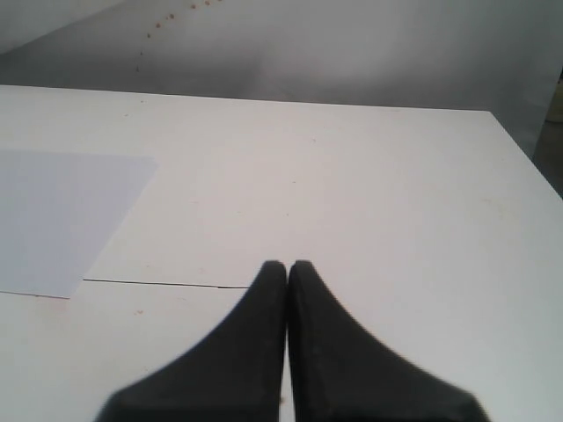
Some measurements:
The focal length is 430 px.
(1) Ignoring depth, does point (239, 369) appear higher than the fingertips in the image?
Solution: No.
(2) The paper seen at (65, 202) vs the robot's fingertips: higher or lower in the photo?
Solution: Higher.
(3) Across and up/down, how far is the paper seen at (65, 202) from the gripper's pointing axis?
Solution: Left 21.2 cm, down 8.7 cm.
